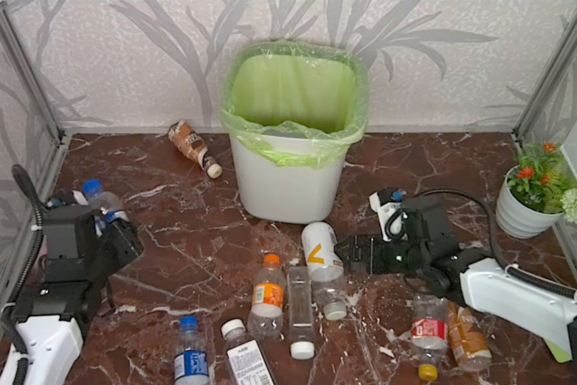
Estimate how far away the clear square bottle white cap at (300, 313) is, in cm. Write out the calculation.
Physical span ≈ 17.6 cm
Endpoints: (298, 264), (302, 362)
Span in the image = √((302 - 298)² + (362 - 264)²) = 98 px
Focal length ≈ 490 px
Distance = focal length × physical span / span in the image = 490 × 17.6 / 98 = 88.0 cm
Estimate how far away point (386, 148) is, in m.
1.217
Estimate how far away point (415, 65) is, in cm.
114.9
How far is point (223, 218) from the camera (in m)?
1.078
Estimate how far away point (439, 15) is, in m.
1.053
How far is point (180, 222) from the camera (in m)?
1.065
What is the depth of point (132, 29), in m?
1.063
